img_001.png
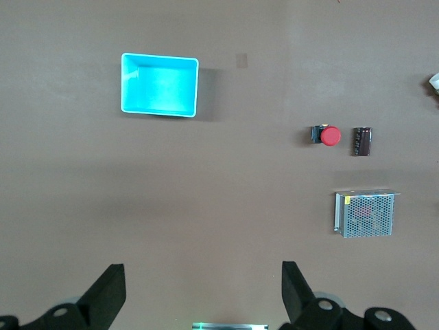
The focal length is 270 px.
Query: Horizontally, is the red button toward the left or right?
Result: Right
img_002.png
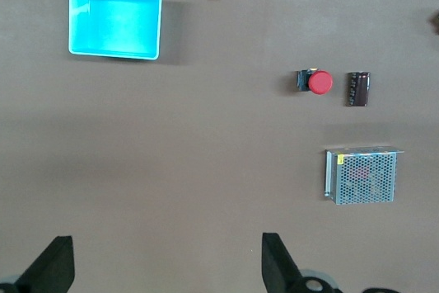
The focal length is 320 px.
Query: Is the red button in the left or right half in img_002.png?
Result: Right
